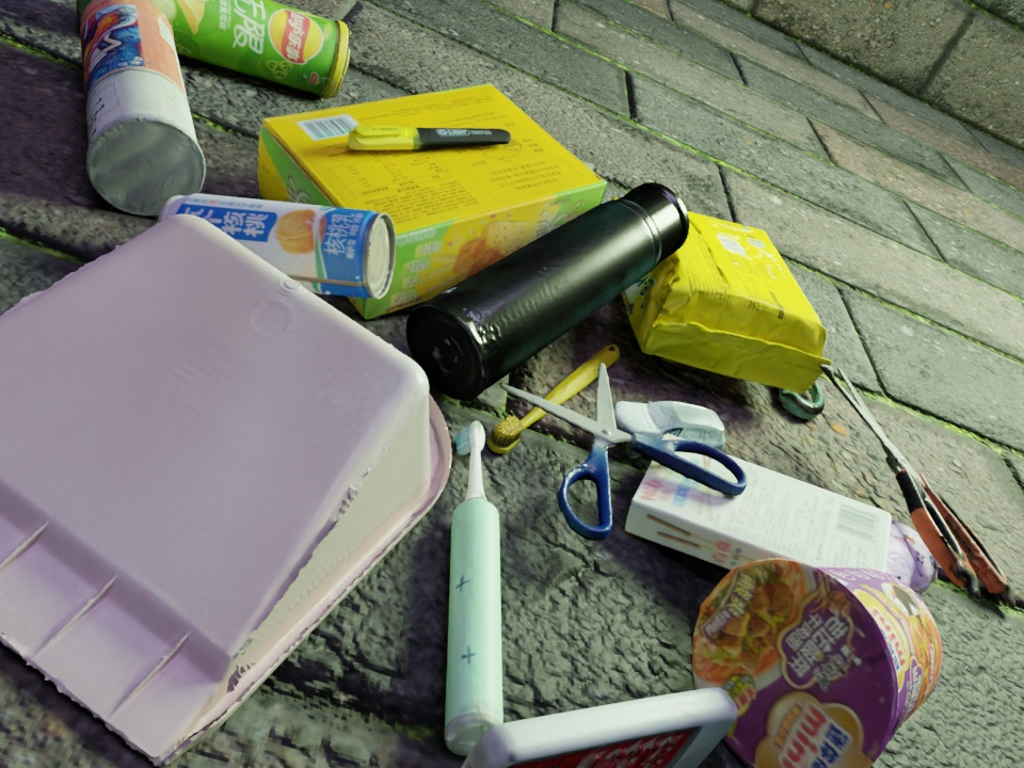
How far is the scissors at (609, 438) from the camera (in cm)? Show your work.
Edges: (563, 518), (737, 461)
Actual size across the line of sight ≈ 11.5 cm
Size in the image = √((737 - 563)² + (518 - 461)²) = 183 px
Focal length ≈ 980 px
Distance = focal length · actual size / size in the image = 980 · 11.5 / 183 = 61.6 cm
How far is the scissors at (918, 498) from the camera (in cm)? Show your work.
Edges: (822, 365), (992, 598)
Actual size across the line of sight ≈ 21.4 cm
Size in the image = √((992 - 822)² + (598 - 365)²) = 288 px
Distance = focal length · actual size / size in the image = 980 · 21.4 / 288 = 72.8 cm
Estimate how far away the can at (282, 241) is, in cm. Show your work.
Edges: (159, 217), (395, 242)
Actual size across the line of sight ≈ 14.5 cm
Size in the image = √((395 - 159)² + (242 - 217)²) = 237 px
Distance = focal length · actual size / size in the image = 980 · 14.5 / 237 = 60.0 cm
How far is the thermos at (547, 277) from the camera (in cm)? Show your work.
Edges: (422, 368), (681, 200)
Actual size across the line of sight ≈ 22.0 cm
Size in the image = √((681 - 422)² + (368 - 200)²) = 309 px
Distance = focal length · actual size / size in the image = 980 · 22.0 / 309 = 69.8 cm
